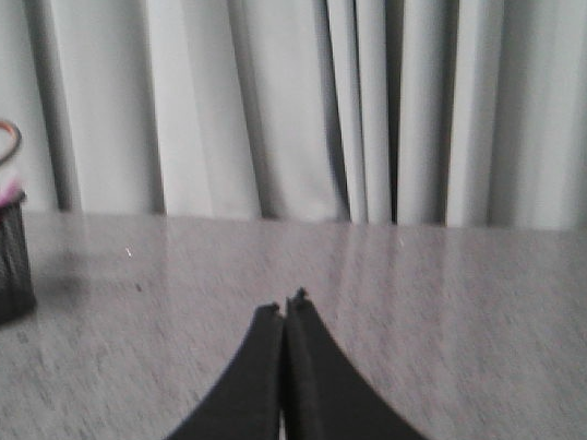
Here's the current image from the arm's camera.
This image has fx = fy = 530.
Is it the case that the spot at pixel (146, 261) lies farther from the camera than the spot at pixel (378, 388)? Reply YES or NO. YES
